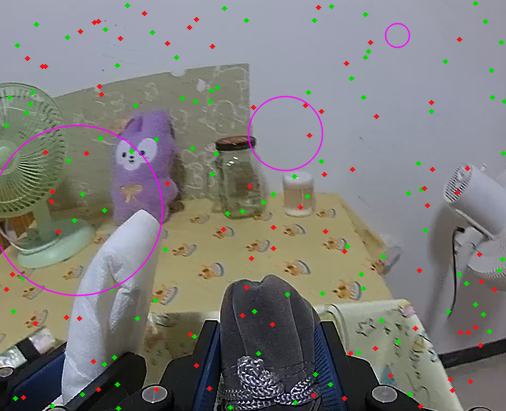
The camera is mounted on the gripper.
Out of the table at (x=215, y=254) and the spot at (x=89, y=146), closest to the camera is the table at (x=215, y=254).
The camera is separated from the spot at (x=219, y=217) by 25 in.
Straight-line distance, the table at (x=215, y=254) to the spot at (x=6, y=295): 15 in.
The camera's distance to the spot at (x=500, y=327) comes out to 36 in.
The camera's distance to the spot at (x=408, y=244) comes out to 31 in.
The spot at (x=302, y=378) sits 4 in from the camera.
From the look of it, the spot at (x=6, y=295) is 17 in from the camera.
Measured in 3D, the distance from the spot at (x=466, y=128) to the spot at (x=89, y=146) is 35 in.
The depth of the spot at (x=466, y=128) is 26 in.
